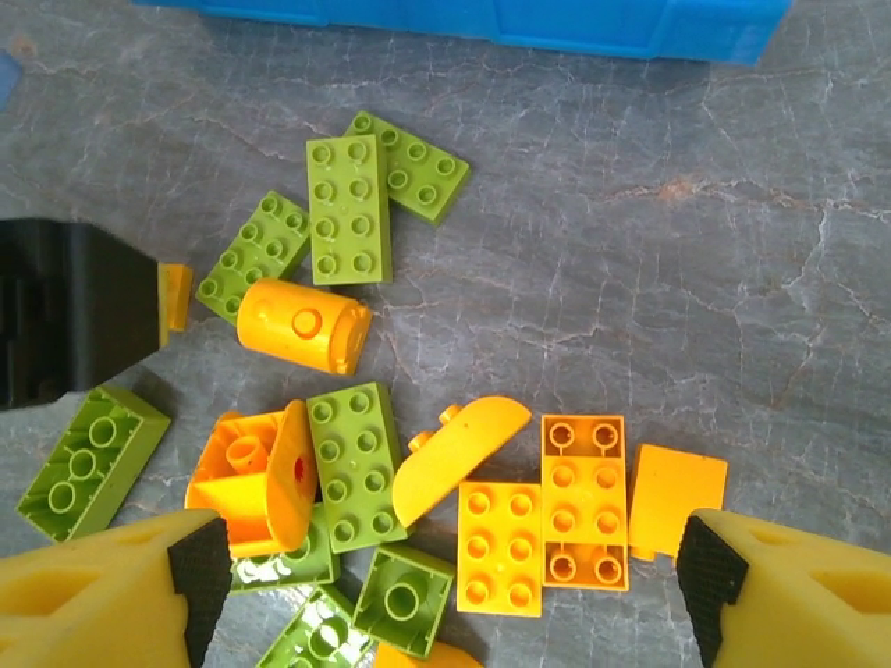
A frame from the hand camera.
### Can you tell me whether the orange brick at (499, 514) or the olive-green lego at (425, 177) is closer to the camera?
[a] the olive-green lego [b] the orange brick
[b]

